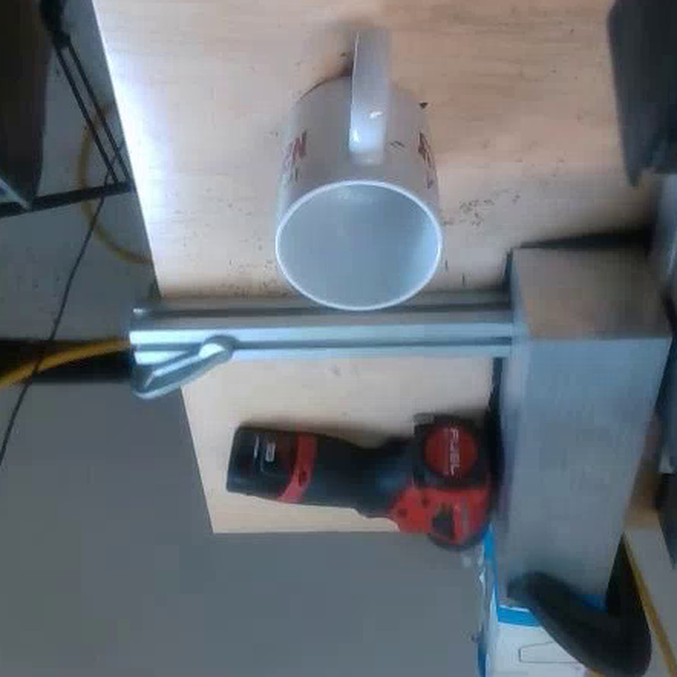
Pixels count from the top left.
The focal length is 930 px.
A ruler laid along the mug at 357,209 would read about 13.6 centimetres.
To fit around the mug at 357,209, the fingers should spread 7.6 centimetres.
